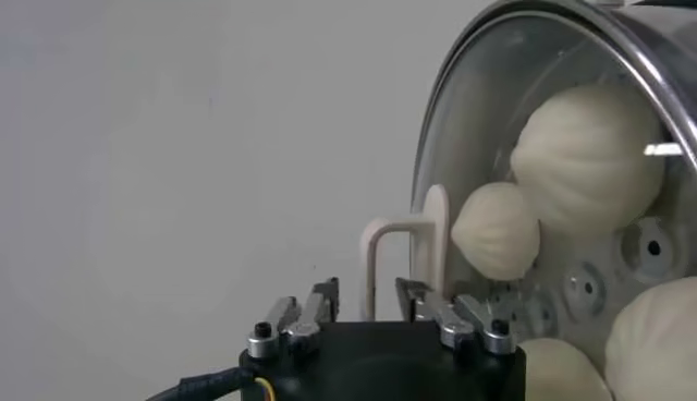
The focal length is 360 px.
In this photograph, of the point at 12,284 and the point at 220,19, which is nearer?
the point at 220,19

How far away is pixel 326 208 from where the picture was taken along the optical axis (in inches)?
19.32

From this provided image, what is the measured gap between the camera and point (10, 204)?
472 millimetres

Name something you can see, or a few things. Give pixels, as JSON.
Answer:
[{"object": "steamed baozi", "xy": [588, 160]}, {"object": "white handle", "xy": [437, 234]}, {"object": "smaller bun", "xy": [496, 229]}]

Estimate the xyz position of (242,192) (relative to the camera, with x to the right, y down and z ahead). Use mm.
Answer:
(-148, -16, 482)

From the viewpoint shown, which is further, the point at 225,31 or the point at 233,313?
the point at 233,313

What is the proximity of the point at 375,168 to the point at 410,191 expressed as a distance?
58 mm

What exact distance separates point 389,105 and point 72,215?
1.478 feet

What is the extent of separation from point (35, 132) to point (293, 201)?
1.132 ft

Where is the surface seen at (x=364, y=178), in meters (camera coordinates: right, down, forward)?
(0.017, -0.035, 0.488)

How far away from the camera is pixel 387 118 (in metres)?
0.48

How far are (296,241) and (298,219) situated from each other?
31 mm

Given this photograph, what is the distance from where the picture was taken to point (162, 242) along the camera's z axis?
487 millimetres

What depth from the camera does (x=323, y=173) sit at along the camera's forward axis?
48.4 cm

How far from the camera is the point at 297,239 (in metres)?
0.49

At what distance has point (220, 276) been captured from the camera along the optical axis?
49.7 cm

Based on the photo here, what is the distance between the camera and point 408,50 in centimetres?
46.8
